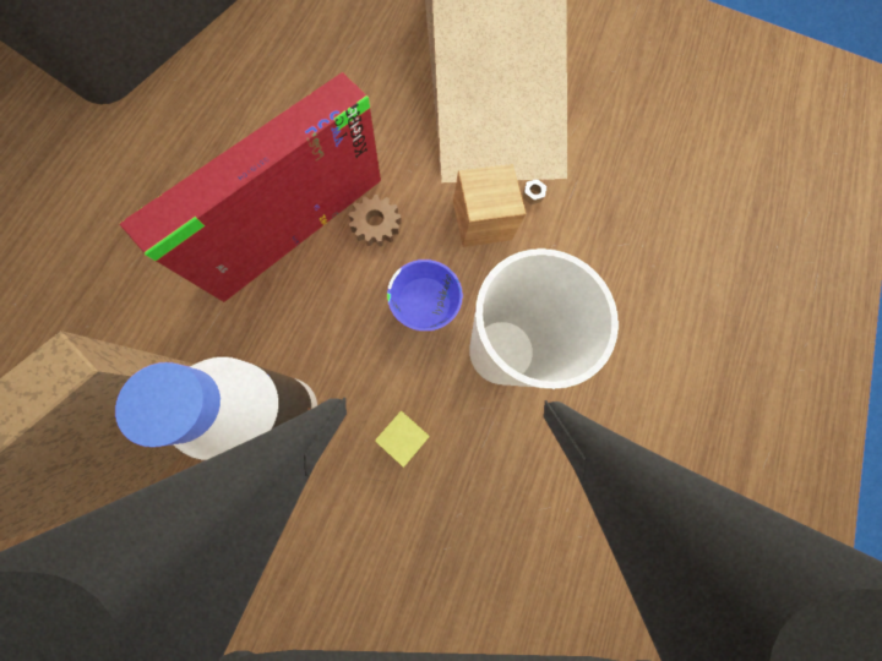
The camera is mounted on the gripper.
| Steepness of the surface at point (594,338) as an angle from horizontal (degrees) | 84 |
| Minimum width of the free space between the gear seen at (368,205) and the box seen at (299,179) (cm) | 0.6 |
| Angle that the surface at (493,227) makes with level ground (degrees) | 90 |
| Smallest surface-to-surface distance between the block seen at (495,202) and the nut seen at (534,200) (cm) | 1.8 |
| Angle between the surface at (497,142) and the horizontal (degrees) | 21 |
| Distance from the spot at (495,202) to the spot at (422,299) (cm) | 8.7 |
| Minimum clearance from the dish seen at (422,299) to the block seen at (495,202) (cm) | 3.0 |
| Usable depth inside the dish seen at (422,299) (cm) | 1.7 |
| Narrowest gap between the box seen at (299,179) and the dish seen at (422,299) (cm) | 7.5 |
